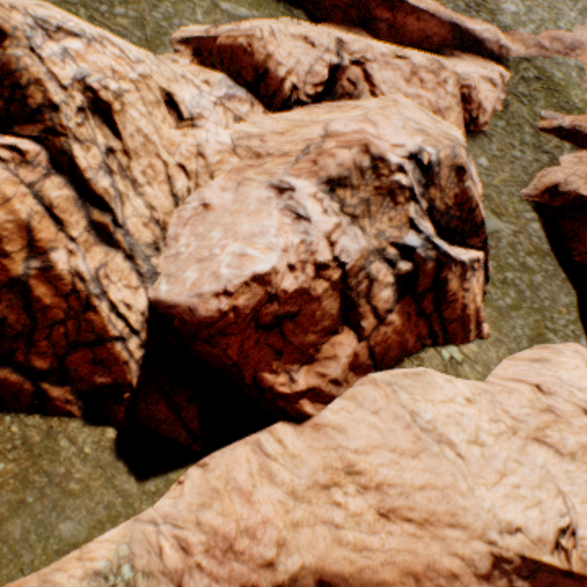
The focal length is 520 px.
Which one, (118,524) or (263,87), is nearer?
(118,524)

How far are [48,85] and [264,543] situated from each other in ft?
49.1

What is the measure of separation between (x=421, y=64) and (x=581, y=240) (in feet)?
42.6

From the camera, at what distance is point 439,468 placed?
55.4 ft

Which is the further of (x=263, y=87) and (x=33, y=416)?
(x=263, y=87)

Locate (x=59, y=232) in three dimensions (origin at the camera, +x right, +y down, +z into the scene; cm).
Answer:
(-696, -182, 1497)

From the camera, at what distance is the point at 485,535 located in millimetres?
16194

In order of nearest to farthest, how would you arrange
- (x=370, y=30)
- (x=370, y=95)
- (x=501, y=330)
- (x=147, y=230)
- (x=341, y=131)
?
(x=147, y=230)
(x=341, y=131)
(x=501, y=330)
(x=370, y=95)
(x=370, y=30)

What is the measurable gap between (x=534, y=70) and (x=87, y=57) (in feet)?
104

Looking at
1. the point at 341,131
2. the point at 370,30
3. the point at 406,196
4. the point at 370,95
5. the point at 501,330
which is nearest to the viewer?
the point at 406,196

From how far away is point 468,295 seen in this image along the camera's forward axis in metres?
21.9

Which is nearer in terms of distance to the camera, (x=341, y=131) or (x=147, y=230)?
(x=147, y=230)

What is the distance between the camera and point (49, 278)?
48.4 feet

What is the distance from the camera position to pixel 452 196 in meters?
21.6

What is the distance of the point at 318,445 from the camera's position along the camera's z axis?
16635mm

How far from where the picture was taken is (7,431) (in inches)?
576

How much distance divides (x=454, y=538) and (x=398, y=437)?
3.24 metres

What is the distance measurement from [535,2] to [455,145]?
1286 inches

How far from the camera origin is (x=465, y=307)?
21881 millimetres

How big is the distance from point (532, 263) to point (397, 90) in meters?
11.7

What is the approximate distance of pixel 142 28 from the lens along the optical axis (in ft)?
84.2

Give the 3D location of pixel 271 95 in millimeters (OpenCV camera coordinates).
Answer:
(-1150, -9609, 25233)

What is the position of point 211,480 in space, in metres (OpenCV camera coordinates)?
(-2.55, 5.65, 15.69)
